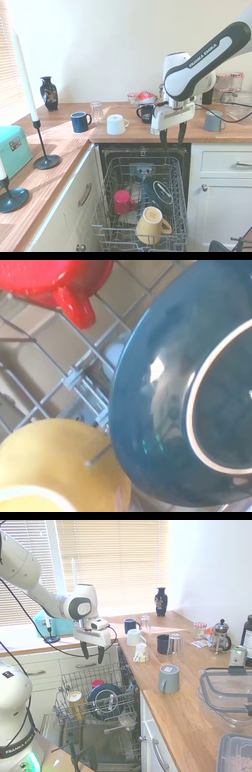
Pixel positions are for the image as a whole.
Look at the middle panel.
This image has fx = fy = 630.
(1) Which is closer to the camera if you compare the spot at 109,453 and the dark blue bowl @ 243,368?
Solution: The dark blue bowl @ 243,368, I think.
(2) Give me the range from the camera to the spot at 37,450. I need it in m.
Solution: Close to 0.447 m.
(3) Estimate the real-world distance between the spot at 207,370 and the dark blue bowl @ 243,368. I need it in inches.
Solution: ~1.0 in
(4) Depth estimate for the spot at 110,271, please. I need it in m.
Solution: That's 0.488 m.
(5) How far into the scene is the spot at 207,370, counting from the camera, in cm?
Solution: 38.1 cm, roughly.
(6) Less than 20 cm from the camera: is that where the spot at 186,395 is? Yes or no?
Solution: no
